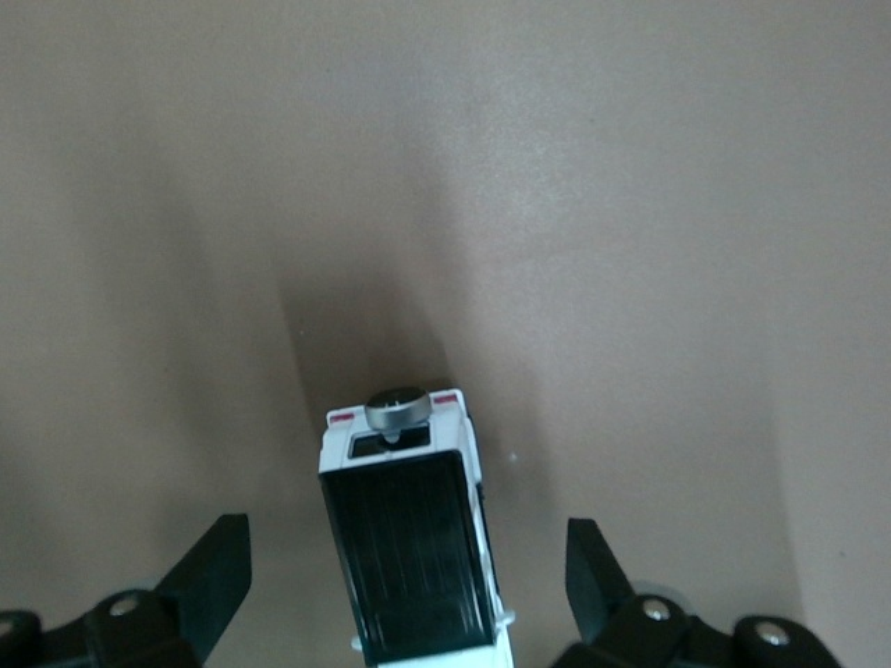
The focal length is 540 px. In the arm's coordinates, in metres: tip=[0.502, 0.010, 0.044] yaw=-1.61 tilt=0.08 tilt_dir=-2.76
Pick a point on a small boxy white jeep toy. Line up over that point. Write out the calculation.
Small boxy white jeep toy: pixel (409, 550)
Going straight down, the gripper lands at: (413, 532)
Gap right in the image: about -0.002 m
Gap up in the image: about -0.003 m
Image right, in the arm's axes = (cos(yaw), sin(yaw)) = (cos(-1.61), sin(-1.61)) = (-0.039, -0.999)
Image up, in the arm's axes = (-sin(yaw), cos(yaw)) = (0.999, -0.039)
Move = gap right * image right + gap up * image up = -0.002 * (-0.039, -0.999) + (-0.003) * (0.999, -0.039) = (-0.003, 0.002) m
New position = tip + move = (0.502, 0.010) + (-0.003, 0.002) = (0.499, 0.012) m
Distance to move = sqrt((-0.003)^2 + 0.002^2) = 0.004 m
Already lined up (within 0.02 m)? 0.004 < 0.02, so yes
